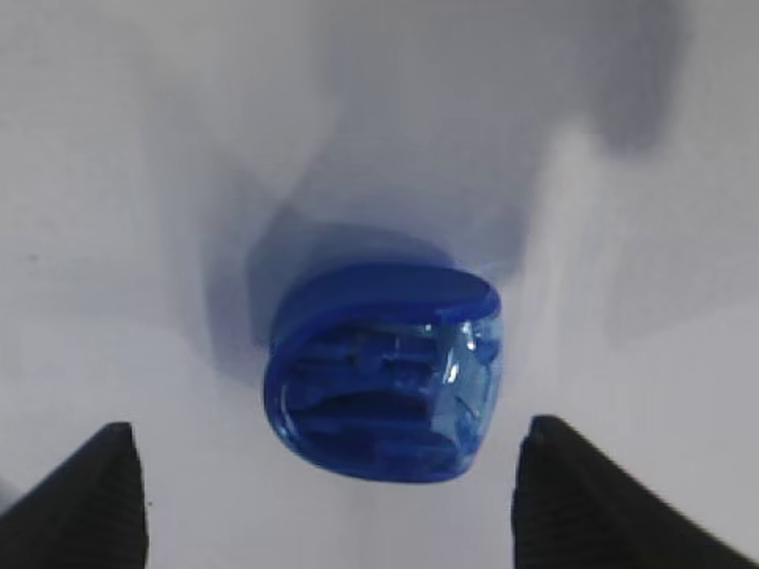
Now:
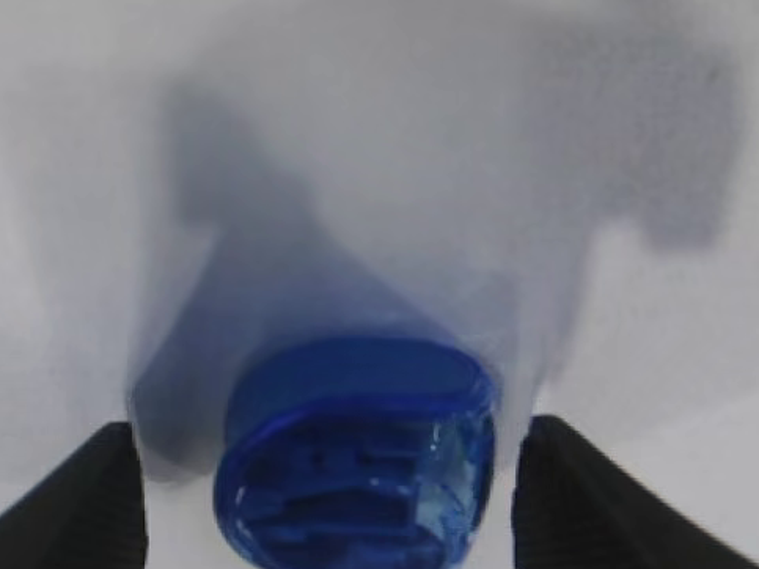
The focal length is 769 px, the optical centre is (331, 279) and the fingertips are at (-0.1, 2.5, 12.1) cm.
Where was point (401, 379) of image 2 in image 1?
[422, 291]
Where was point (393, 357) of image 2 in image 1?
[416, 275]
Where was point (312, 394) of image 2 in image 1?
[346, 302]
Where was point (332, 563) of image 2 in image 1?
[362, 454]
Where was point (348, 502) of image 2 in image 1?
[376, 400]
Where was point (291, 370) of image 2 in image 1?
[329, 286]
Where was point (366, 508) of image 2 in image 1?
[392, 406]
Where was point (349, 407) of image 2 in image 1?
[378, 313]
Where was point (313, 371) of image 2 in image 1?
[347, 286]
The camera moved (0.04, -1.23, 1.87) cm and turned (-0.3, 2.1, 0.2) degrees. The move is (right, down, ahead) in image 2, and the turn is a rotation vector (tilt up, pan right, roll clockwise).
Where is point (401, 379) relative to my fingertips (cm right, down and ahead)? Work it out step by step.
Same point in image 1: (422, 291)
Lens distortion: small
Corrected for the turn = (422, 291) rotated by (0.3, -2.1, -0.2) degrees = (394, 287)
Parallax in y = 287 − 379 = -92 px
Pixels from centre = 287 − 279 = 8 px
Depth = (focal length × move down − pixels from centre × move ahead) ÷ parallax = (769 × (-1.23) − 8 × 1.87) ÷ (-92) = (-945.87 − 14.96) ÷ (-92) = -960.83 ÷ (-92) = 10.4 cm
Right of the camera = (x − centre x) × depth ÷ focal length = (401 − 331) × 10.4 ÷ 769 = 0.9 cm
Down from the camera = (y − centre y) × depth ÷ focal length = (379 − 279) × 10.4 ÷ 769 = 1.4 cm
Offset = (right, down, depth) − fingertips = (0.9, 1.4, 10.4) − (-0.1, 2.5, 12.1) = (1.0, -1.1, -1.7) cm
Is that point where the fingertips would close? no
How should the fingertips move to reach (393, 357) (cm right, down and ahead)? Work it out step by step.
Same point in image 1: (416, 275)
Lens distortion: small
Corrected for the turn = (416, 275) rotated by (0.3, -2.1, -0.2) degrees = (388, 271)
Parallax in y = 271 − 357 = -86 px
Pixels from centre = 271 − 279 = -8 px
Depth = (focal length × move down − pixels from centre × move ahead) ÷ parallax = (769 × (-1.23) − (-8) × 1.87) ÷ (-86) = (-945.87 − (-14.96)) ÷ (-86) = -930.91 ÷ (-86) = 10.8 cm
Right of the camera = (x − centre x) × depth ÷ focal length = (393 − 331) × 10.8 ÷ 769 = 0.9 cm
Down from the camera = (y − centre y) × depth ÷ focal length = (357 − 279) × 10.8 ÷ 769 = 1.1 cm
Offset = (right, down, depth) − fingertips = (0.9, 1.1, 10.8) − (-0.1, 2.5, 12.1) = (1.0, -1.4, -1.3) cm
Is that point where the fingertips would close? no
